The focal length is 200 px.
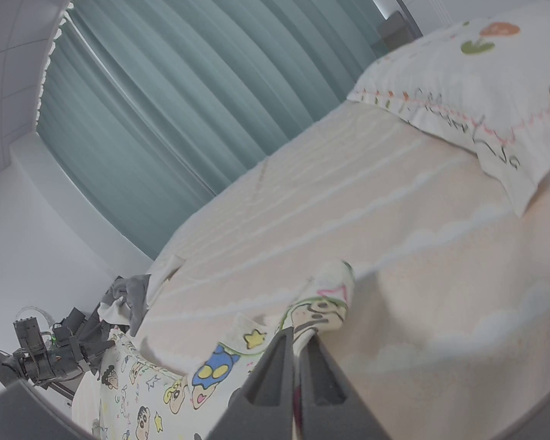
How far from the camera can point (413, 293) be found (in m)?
0.11

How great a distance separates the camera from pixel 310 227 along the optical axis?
0.25 m

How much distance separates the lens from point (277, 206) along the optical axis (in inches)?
15.29

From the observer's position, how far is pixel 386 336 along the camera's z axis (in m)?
0.10

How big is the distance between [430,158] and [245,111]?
1.26m

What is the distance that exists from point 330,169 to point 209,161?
4.237 ft

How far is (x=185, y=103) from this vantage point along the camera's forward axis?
1211mm

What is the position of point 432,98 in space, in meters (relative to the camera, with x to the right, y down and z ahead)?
(0.181, -0.145, 0.168)

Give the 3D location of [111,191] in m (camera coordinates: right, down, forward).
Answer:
(-1.758, -0.314, 1.783)

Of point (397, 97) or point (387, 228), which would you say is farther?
point (397, 97)

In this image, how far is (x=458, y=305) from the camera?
0.08 metres

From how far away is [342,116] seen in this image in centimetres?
59.2

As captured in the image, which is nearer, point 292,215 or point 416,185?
point 416,185

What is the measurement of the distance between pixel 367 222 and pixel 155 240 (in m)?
2.44

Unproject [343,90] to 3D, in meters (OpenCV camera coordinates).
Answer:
(0.412, -0.808, 1.051)

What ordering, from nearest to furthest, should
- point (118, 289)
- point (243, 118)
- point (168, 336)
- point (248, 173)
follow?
1. point (168, 336)
2. point (118, 289)
3. point (248, 173)
4. point (243, 118)

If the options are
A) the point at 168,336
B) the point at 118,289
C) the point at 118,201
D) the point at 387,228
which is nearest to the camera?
the point at 387,228

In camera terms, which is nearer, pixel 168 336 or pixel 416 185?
pixel 416 185

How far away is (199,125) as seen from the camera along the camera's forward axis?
4.230ft

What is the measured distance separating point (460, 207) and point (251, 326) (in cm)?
20.3

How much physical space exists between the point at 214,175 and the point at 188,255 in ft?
3.26

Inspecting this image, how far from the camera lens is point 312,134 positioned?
2.299 feet

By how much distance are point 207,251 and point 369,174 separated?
1.386 ft
